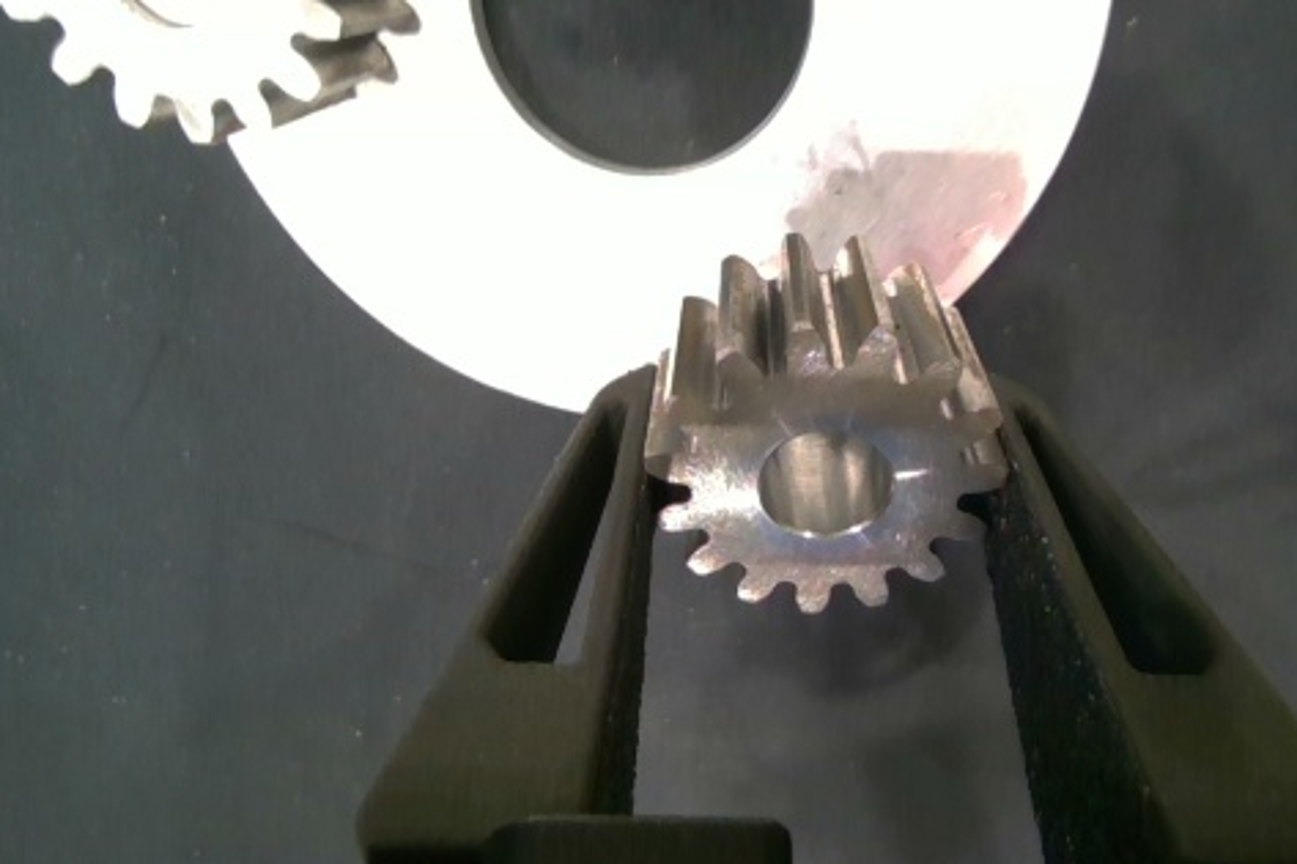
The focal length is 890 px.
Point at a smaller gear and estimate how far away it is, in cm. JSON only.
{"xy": [815, 484], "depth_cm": 11.2}
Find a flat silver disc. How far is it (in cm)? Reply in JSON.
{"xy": [1040, 72], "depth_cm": 13.6}
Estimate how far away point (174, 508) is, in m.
0.179
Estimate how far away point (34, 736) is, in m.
0.209
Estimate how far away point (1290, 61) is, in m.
0.142
